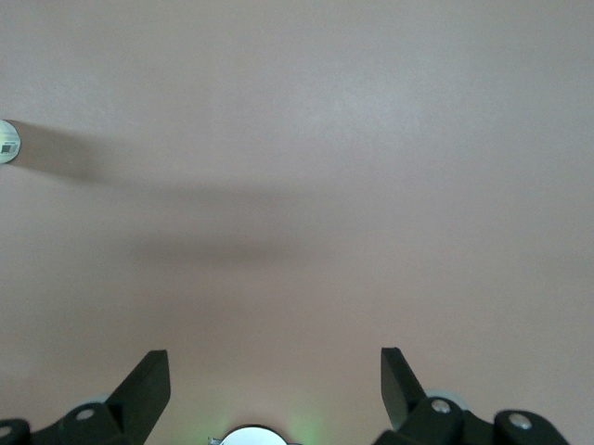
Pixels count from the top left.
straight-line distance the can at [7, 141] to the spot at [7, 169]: 63 millimeters
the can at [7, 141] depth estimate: 557 millimeters
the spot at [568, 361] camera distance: 664 millimeters
